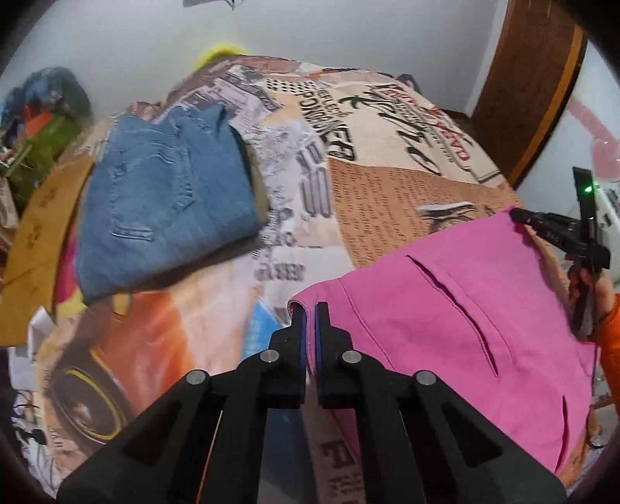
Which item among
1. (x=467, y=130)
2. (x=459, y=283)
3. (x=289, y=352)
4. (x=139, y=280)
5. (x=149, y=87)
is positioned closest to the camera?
(x=289, y=352)

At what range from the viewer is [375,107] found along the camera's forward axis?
342mm

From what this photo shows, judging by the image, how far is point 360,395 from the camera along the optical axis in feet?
0.199

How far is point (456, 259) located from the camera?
0.159 m

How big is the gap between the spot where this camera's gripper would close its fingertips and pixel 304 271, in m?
0.055

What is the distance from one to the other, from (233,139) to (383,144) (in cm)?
20.1

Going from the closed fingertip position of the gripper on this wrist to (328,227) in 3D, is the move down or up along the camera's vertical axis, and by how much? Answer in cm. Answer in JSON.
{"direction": "up", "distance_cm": 5.5}

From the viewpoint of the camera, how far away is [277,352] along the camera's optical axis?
0.077m

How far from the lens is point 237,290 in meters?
0.204

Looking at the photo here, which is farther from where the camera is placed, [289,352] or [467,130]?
[467,130]

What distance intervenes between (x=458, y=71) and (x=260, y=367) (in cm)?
235.5

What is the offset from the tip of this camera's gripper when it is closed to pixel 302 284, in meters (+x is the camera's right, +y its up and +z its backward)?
(-0.007, 0.009, -0.045)

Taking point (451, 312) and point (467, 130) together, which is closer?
point (451, 312)

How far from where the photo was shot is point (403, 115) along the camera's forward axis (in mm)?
352

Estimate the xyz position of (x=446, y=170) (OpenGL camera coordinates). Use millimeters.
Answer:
(210, 123, -312)

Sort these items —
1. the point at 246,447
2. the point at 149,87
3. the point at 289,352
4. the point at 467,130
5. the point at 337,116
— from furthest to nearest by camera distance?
1. the point at 467,130
2. the point at 149,87
3. the point at 337,116
4. the point at 289,352
5. the point at 246,447

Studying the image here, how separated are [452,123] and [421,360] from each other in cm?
50.3

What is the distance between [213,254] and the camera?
0.732 ft

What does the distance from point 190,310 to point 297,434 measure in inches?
5.35

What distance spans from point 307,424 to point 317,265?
0.119 m

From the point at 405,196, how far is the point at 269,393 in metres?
0.257

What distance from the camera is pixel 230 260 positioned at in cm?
22.2

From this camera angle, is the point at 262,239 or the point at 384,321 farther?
the point at 262,239

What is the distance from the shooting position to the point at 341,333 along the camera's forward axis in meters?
0.091

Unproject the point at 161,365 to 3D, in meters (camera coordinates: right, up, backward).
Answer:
(-0.123, -0.095, -0.150)

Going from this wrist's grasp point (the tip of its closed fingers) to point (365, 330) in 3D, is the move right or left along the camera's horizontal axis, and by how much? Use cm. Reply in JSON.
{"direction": "right", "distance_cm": 3.0}

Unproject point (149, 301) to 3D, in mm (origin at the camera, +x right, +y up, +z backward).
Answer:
(-158, -50, -189)
